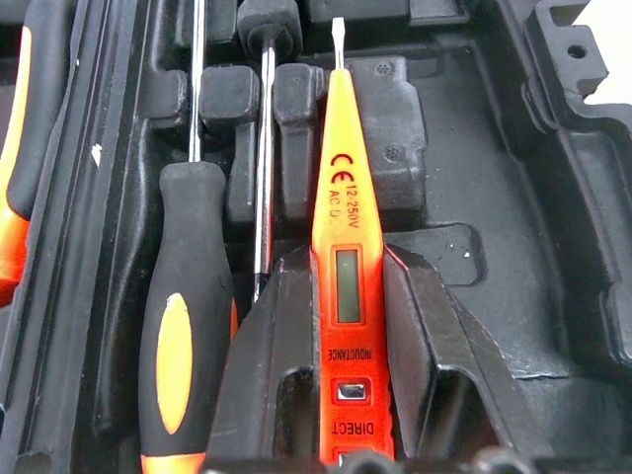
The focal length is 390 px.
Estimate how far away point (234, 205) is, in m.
0.10
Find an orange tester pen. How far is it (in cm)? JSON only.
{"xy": [342, 212], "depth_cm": 9.0}
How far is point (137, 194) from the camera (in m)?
0.10
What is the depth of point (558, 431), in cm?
9.2
